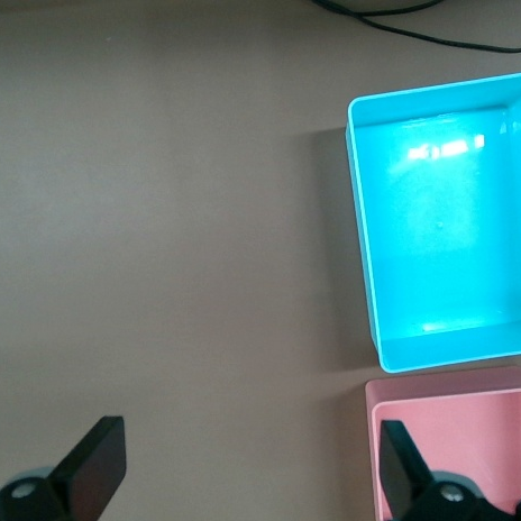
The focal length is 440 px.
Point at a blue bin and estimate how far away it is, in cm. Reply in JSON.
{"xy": [459, 165], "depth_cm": 58.2}
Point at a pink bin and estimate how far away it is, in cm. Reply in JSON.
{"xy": [490, 426], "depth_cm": 61.8}
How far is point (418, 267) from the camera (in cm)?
59.6
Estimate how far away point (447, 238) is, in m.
0.592
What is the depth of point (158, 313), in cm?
60.5
